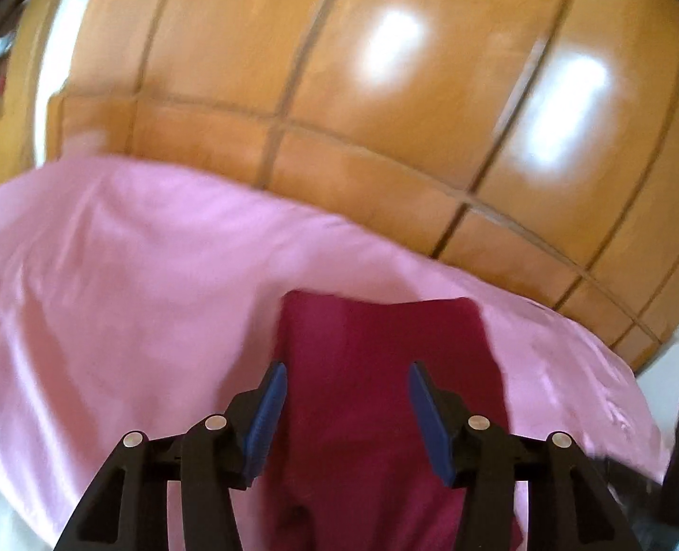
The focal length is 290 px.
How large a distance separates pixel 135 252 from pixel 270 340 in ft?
0.680

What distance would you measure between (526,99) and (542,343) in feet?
1.534

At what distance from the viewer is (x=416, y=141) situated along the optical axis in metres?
0.496

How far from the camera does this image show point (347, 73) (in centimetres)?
44.1

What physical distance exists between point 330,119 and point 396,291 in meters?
0.343

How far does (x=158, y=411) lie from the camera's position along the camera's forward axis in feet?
0.567

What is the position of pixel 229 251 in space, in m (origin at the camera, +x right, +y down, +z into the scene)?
(-0.141, -0.032, 0.356)

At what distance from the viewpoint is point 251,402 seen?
0.089m

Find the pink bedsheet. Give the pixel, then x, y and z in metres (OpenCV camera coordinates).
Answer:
(111,310), at (-0.226, 0.030, 0.224)

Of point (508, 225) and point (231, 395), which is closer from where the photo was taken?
point (231, 395)

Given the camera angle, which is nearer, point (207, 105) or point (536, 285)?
point (207, 105)

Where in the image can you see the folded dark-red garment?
[387, 405]

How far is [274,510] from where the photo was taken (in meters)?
0.147

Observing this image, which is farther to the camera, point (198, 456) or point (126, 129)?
point (126, 129)

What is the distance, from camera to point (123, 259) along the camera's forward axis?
0.278 m

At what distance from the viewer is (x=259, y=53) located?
0.428m

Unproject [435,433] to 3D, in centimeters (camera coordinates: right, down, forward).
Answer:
(3.1, 5.1, 8.1)

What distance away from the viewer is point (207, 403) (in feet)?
0.648

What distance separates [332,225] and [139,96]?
1.924 ft
